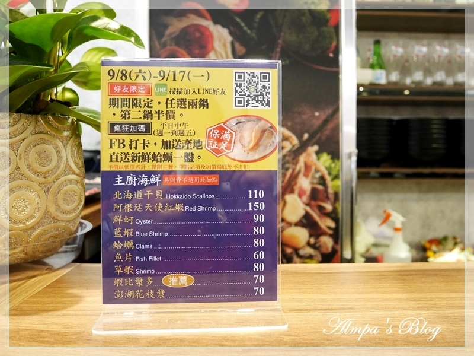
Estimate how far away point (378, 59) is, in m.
1.48
